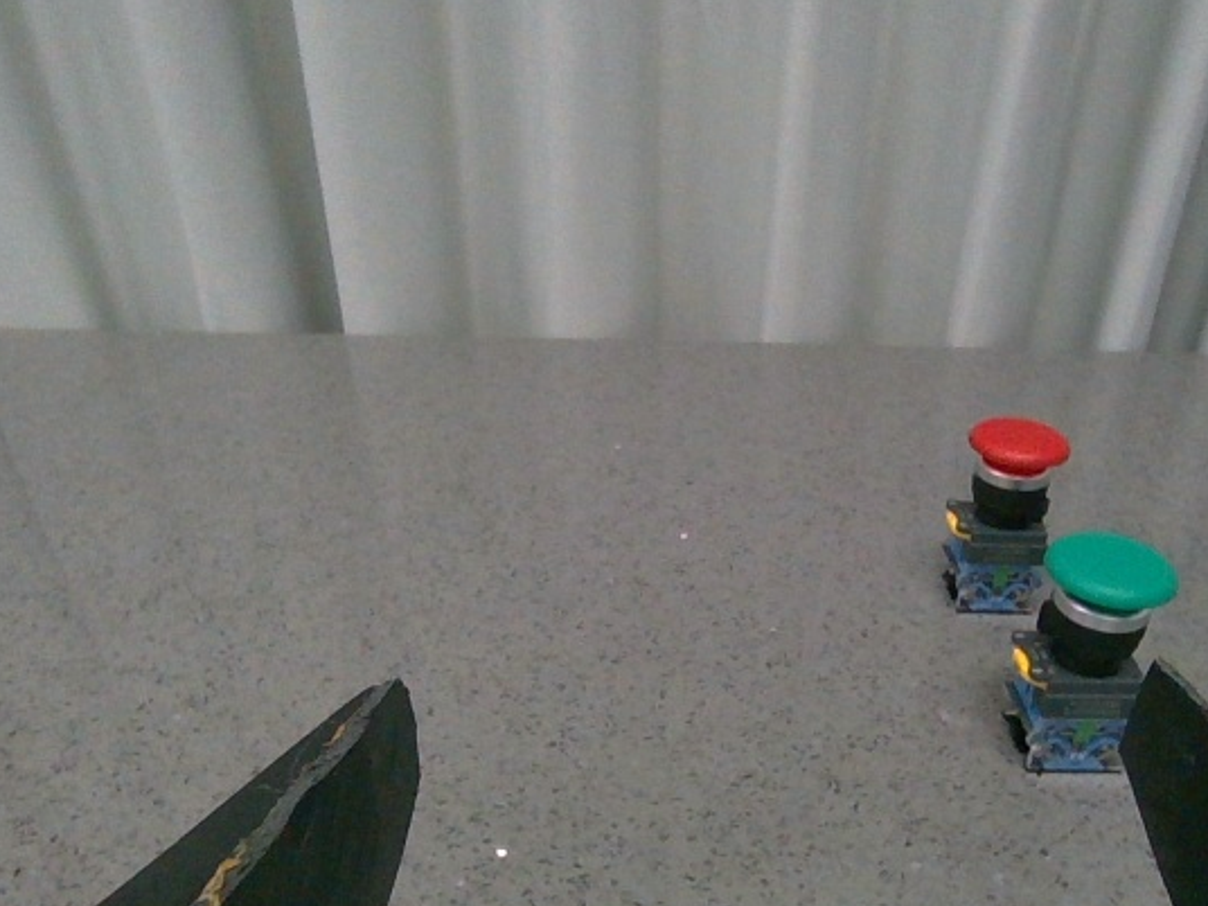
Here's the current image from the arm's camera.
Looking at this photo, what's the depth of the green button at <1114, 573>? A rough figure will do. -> Roughly 0.26 m.
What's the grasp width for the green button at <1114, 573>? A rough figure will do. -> Just about 0.04 m.
